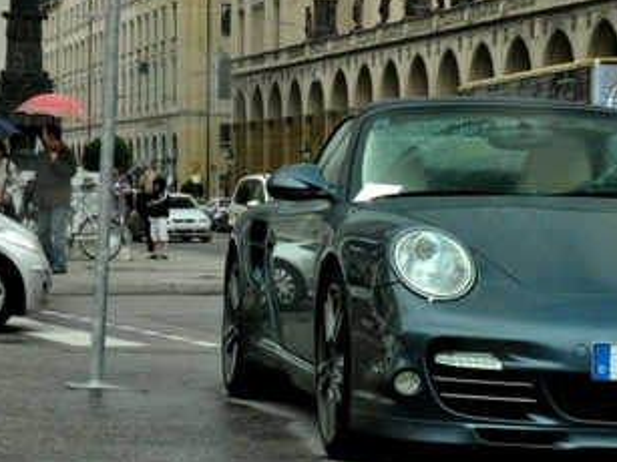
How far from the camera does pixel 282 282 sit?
860 cm

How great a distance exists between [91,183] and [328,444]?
90.2ft

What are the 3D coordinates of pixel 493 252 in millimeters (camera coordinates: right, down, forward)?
(616, 70, 6871)

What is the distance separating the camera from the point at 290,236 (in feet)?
27.9

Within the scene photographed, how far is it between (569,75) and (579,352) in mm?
31124

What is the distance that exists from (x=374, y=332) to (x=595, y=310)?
75 cm

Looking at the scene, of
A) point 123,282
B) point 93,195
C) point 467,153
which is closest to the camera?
point 467,153

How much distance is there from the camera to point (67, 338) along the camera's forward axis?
13.8m

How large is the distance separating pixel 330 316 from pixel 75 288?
14251 millimetres

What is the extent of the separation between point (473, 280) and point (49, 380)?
384cm

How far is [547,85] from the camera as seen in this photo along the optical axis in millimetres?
39158

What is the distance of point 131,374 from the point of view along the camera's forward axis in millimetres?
10619

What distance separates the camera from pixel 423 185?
306 inches

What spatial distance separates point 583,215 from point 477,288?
0.65 metres

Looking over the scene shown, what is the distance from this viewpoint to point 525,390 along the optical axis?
21.6 feet

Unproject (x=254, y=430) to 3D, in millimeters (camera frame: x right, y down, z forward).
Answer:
(-215, 794, 8214)

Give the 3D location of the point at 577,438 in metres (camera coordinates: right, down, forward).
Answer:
(0.86, 0.66, 6.57)

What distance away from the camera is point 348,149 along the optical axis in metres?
8.26

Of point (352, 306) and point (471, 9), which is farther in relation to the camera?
point (471, 9)

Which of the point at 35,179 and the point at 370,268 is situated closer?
the point at 370,268

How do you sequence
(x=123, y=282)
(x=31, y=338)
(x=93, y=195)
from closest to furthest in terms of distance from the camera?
1. (x=31, y=338)
2. (x=123, y=282)
3. (x=93, y=195)

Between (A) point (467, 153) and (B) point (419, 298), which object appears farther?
(A) point (467, 153)

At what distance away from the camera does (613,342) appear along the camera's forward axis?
6.49 meters
